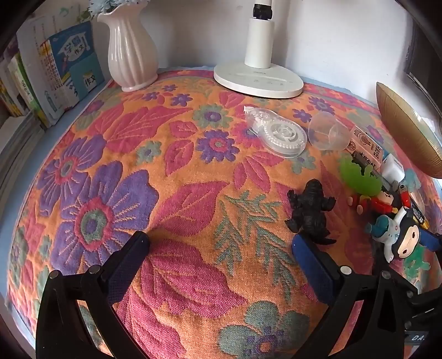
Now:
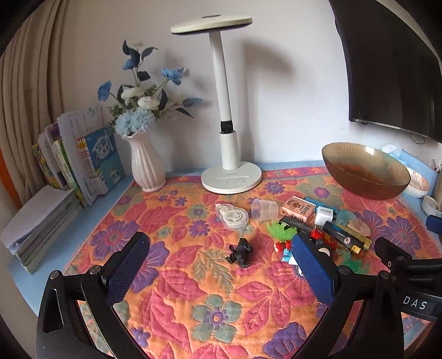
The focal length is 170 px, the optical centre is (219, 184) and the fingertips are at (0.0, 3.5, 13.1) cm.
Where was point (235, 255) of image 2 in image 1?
[304, 215]
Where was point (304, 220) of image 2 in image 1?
[376, 168]
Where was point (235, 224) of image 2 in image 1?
[285, 146]
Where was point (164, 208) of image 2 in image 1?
[151, 110]
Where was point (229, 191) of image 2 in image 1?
[260, 92]
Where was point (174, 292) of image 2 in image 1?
[176, 299]
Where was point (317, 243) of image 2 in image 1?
[408, 215]
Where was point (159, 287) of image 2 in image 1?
[142, 284]
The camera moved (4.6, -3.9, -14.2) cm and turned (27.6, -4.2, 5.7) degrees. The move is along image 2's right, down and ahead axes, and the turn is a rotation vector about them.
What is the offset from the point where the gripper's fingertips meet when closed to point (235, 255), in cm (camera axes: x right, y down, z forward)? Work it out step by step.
Match in image 1: (304, 215)
Lens distortion: large, but it mostly cancels out here
Corrected for the turn = (304, 215) rotated by (-27.6, 4.2, -5.7) degrees = (351, 307)
Shift in x = 351 - 235 = 116 px
Pixels from centre = 351 - 219 = 132 px
Depth = (focal length × move right - pixels from centre × move ahead) / shift = (170 × 4.6 - 132 × (-14.2)) / 116 = (782 - (-1874.4)) / 116 = 2656.4 / 116 = 22.9 cm
Right of the camera ≈ 2.3 cm
Down from the camera ≈ 10.1 cm
Offset = (right, down, depth) - fingertips = (2.3, 10.1, 22.9) - (0.0, 3.5, 13.1) = (2.3, 6.6, 9.8) cm
Would closing now pinch that exact spot? no
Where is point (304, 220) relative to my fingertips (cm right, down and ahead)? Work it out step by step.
Match in image 1: (376, 168)
Lens distortion: too large to triangulate
Depth by eye ≈ 26.0 cm
Right of the camera ≈ 14.5 cm
Down from the camera ≈ 6.2 cm
Offset = (right, down, depth) - fingertips = (14.5, 6.2, 26.0) - (0.0, 3.5, 13.1) = (14.5, 2.7, 12.9) cm
Would closing now pinch that exact spot? no
